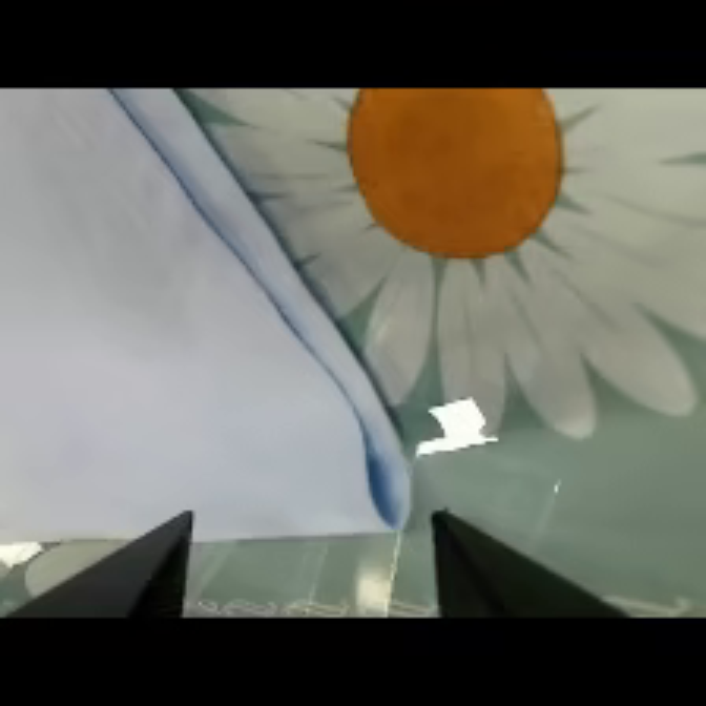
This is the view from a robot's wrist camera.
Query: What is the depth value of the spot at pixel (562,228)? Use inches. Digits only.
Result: 5.1
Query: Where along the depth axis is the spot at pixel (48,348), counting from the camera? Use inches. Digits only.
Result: 8.6
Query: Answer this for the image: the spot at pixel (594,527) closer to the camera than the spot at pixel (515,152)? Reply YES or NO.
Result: NO
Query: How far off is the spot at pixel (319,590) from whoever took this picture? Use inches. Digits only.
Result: 9.8
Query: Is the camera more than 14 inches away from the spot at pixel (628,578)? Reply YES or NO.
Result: NO
